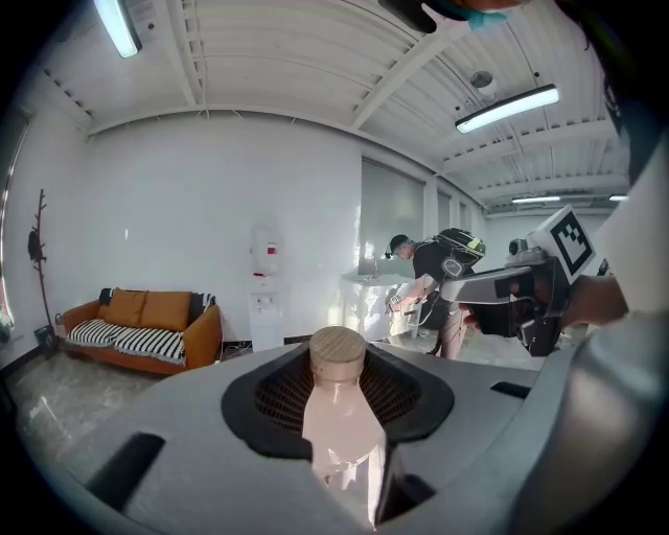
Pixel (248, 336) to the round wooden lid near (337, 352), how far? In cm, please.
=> ~192.6 cm.
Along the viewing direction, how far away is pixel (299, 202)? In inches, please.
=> ~65.4 in.
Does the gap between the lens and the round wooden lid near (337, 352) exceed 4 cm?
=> Yes.
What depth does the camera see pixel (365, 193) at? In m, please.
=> ~2.085 m.
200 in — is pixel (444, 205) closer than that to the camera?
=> Yes.
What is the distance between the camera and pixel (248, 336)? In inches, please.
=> ~61.4 in.
